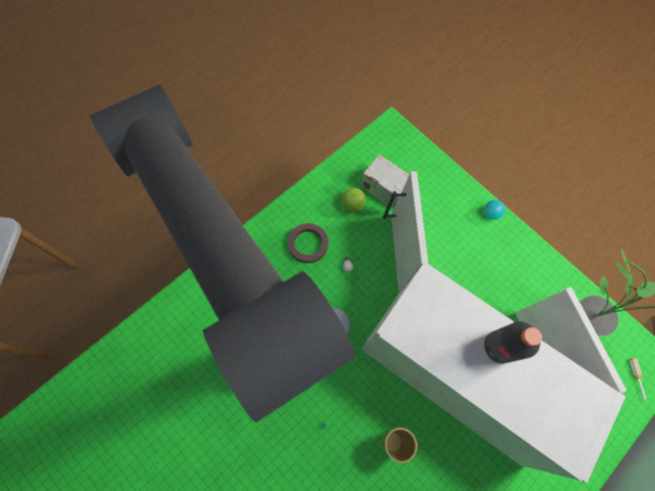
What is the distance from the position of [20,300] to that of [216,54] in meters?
1.499

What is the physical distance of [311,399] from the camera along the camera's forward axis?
110.4 cm

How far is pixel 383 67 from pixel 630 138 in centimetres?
133.2

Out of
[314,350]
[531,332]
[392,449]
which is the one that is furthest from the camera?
[392,449]

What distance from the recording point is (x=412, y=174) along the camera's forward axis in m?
1.047

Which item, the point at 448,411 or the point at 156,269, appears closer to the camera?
the point at 448,411

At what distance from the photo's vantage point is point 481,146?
89.04 inches

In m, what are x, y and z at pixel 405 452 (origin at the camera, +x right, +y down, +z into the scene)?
(0.177, 0.468, 1.017)

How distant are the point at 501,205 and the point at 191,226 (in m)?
0.997

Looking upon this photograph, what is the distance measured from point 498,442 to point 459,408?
0.431ft

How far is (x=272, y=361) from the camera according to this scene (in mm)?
377

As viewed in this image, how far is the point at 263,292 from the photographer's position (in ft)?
1.389

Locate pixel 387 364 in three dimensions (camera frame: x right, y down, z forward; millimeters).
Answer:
(146, 291, 1100)

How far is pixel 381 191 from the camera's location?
1256 mm

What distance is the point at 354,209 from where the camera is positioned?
4.075 feet

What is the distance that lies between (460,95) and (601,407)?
185.0 cm

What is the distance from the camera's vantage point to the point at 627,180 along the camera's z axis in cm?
223.8

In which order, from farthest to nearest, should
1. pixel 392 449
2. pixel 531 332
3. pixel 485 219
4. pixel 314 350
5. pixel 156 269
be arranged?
pixel 156 269 → pixel 485 219 → pixel 392 449 → pixel 531 332 → pixel 314 350

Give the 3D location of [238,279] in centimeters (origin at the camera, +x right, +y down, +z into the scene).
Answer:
(-8.5, 3.3, 43.4)

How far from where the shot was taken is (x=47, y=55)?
231.7 cm

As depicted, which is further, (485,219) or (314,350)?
(485,219)

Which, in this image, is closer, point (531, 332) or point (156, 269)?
point (531, 332)

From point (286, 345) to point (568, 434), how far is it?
2.466 ft
